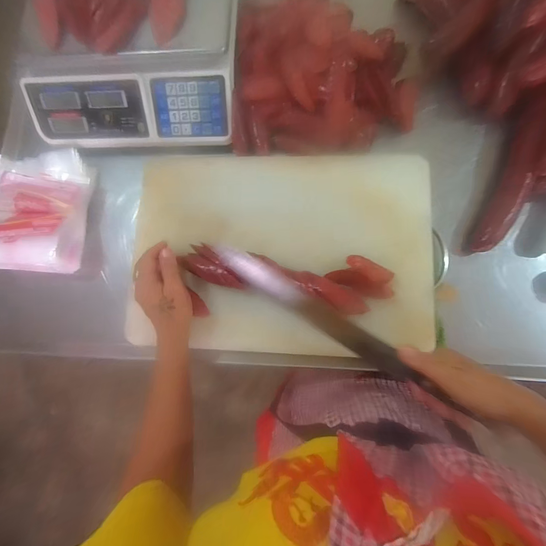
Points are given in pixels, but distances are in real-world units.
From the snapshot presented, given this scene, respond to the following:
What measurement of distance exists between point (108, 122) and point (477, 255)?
615 millimetres

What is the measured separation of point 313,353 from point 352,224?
193 mm

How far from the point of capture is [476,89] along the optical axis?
42.2 cm

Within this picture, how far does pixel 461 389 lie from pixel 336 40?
48.0 cm

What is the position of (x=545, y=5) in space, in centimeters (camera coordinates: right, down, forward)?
(35.5, -34.8, 36.3)

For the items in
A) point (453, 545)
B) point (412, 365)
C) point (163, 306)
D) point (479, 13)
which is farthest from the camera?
point (479, 13)

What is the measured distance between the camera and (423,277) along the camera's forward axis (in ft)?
1.268

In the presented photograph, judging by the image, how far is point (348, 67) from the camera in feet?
1.358

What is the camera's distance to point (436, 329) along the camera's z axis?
1.251ft

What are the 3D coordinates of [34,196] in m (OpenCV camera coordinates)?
(-0.384, -0.123, 0.443)

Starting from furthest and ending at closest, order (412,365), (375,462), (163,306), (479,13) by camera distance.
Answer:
(479,13) → (163,306) → (412,365) → (375,462)

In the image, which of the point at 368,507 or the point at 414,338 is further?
the point at 414,338

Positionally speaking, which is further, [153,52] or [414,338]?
[153,52]

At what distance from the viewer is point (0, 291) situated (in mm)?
476

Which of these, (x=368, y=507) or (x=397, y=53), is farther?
(x=397, y=53)

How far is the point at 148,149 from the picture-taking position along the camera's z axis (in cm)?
45.6

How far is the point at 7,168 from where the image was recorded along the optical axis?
1.502ft

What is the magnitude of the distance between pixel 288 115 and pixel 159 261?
294 mm

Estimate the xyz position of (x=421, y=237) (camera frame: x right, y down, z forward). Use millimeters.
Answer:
(213, -51, 397)

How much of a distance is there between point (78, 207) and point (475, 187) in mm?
625

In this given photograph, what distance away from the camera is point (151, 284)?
1.158 feet

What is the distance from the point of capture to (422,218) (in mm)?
401

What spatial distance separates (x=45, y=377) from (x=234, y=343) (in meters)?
1.482
